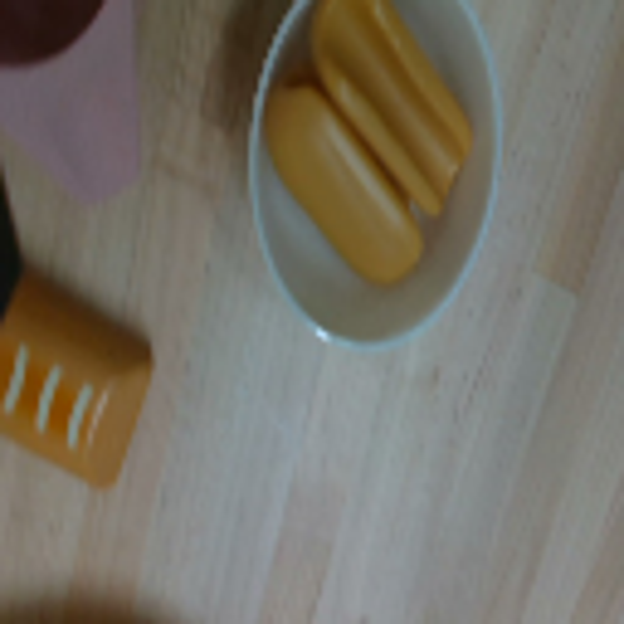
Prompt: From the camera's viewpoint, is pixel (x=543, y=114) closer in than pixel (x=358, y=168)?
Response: No

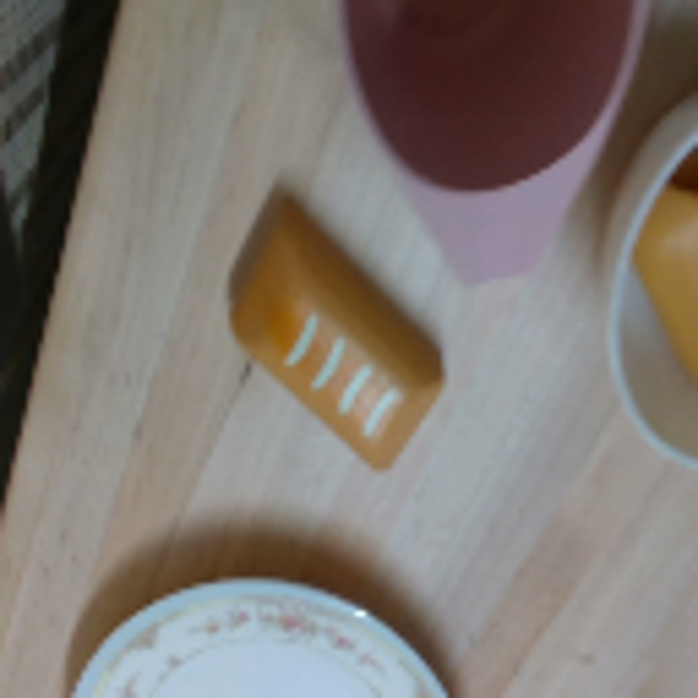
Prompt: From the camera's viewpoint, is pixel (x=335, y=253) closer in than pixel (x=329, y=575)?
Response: Yes

